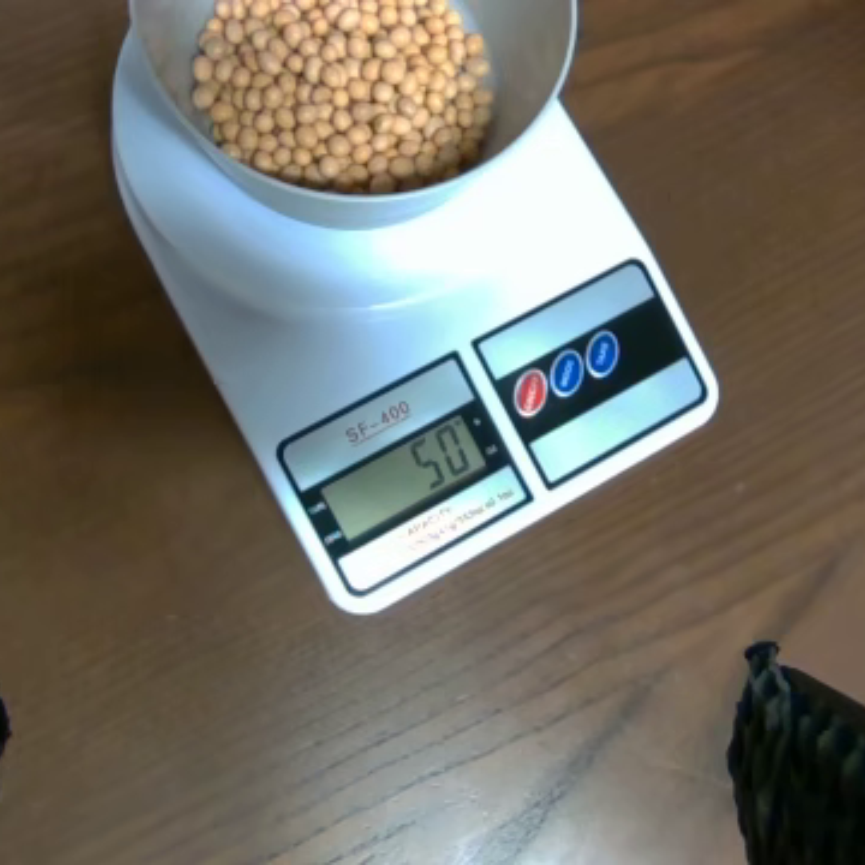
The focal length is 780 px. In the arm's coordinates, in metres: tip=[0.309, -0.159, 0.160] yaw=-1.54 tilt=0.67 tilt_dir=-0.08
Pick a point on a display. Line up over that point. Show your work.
Display: pixel (428, 467)
Where the gripper would land: (324, 639)
Gap right in the image ≈ 0.032 m
Gap up in the image ≈ 0.055 m
Image right, in the arm's axes = (cos(yaw), sin(yaw)) = (cos(-1.54), sin(-1.54)) = (0.031, -1.000)
Image up, in the arm's axes = (-sin(yaw), cos(yaw)) = (1.000, 0.031)
Move = gap right · image right + gap up · image up = 0.032 · (0.031, -1.000) + 0.055 · (1.000, 0.031) = (0.056, -0.030) m
Target = tip + move = (0.309, -0.159) + (0.056, -0.030) = (0.365, -0.189) m
Distance to move = √(0.056² + (-0.030)²) = 0.064 m
Lined up to begin with (within 0.02 m)? 0.064 ≥ 0.02, so no
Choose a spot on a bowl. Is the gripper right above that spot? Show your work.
Bowl: pixel (537, 73)
Where the gripper would land: (324, 639)
Gap right in the image ≈ 0.054 m
Gap up in the image ≈ 0.160 m
Image right, in the arm's axes = (cos(yaw), sin(yaw)) = (cos(-1.54), sin(-1.54)) = (0.031, -1.000)
Image up, in the arm's axes = (-sin(yaw), cos(yaw)) = (1.000, 0.031)
Move = gap right · image right + gap up · image up = 0.054 · (0.031, -1.000) + 0.160 · (1.000, 0.031) = (0.162, -0.049) m
Target = tip + move = (0.309, -0.159) + (0.162, -0.049) = (0.471, -0.208) m
Distance to move = √(0.162² + (-0.049)²) = 0.169 m
Lined up (within 0.02 m)? 0.169 ≥ 0.02, so no
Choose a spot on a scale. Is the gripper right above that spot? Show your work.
Scale: pixel (450, 352)
Where the gripper would land: (324, 639)
Gap right in the image ≈ 0.038 m
Gap up in the image ≈ 0.093 m
Image right, in the arm's axes = (cos(yaw), sin(yaw)) = (cos(-1.54), sin(-1.54)) = (0.031, -1.000)
Image up, in the arm's axes = (-sin(yaw), cos(yaw)) = (1.000, 0.031)
Move = gap right · image right + gap up · image up = 0.038 · (0.031, -1.000) + 0.093 · (1.000, 0.031) = (0.094, -0.035) m
Target = tip + move = (0.309, -0.159) + (0.094, -0.035) = (0.403, -0.194) m
Distance to move = √(0.094² + (-0.035)²) = 0.100 m
Lined up (within 0.02 m)? 0.100 ≥ 0.02, so no
